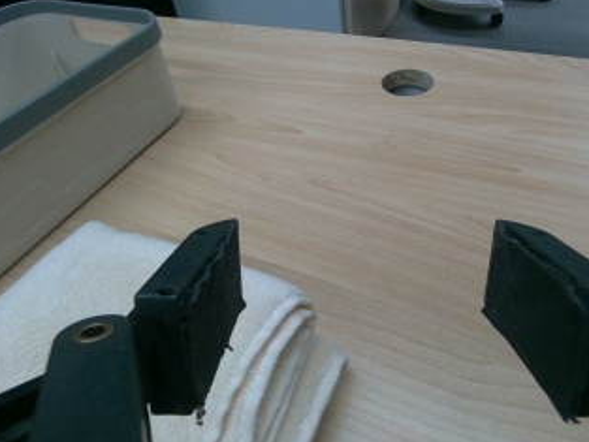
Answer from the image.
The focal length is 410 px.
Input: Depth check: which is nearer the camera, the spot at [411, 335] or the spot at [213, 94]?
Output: The spot at [411, 335]
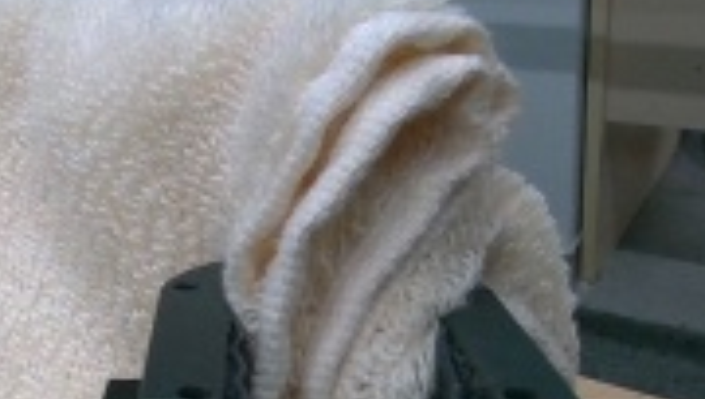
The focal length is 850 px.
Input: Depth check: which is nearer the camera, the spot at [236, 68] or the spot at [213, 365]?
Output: The spot at [213, 365]
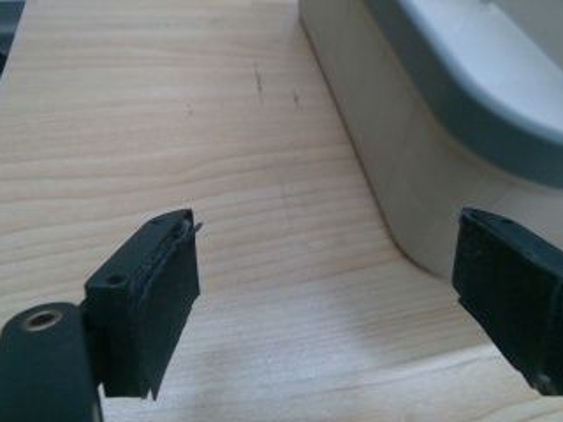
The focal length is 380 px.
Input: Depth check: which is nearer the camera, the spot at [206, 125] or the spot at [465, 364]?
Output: The spot at [465, 364]
